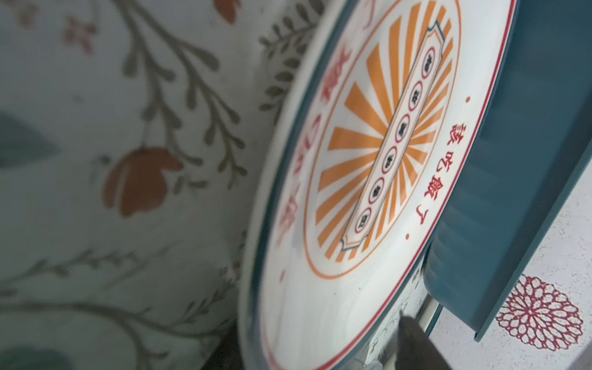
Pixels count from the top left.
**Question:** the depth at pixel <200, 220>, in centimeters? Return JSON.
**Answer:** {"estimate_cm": 7.0}

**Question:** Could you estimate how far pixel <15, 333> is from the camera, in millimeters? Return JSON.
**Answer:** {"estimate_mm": 54}

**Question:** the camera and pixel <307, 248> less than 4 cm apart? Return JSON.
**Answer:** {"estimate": false}

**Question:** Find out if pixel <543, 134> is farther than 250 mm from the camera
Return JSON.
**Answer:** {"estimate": false}

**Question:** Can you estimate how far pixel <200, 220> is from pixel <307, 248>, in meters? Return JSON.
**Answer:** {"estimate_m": 0.034}

